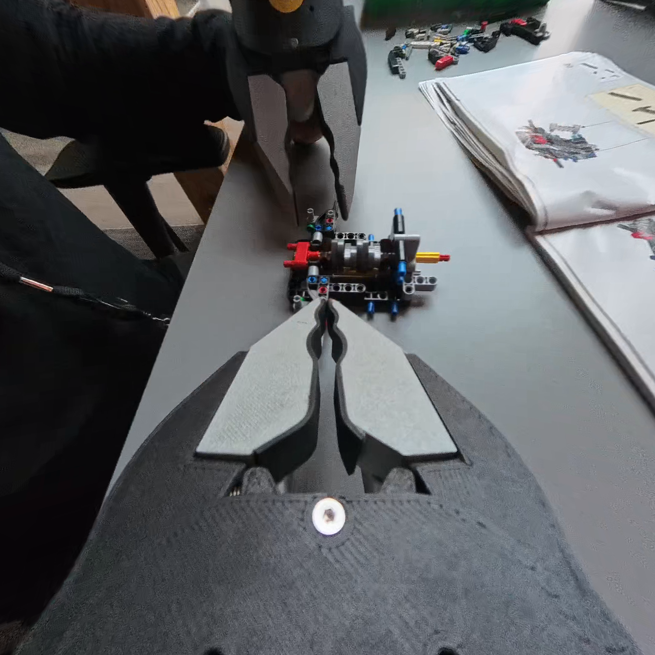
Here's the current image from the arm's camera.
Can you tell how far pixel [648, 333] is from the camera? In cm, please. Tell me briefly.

The camera is 16.4 cm from pixel [648, 333].

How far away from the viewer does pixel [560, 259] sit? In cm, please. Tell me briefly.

19.5 cm.

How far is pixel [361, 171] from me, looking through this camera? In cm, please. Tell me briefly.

Somewhere near 27.1 cm.

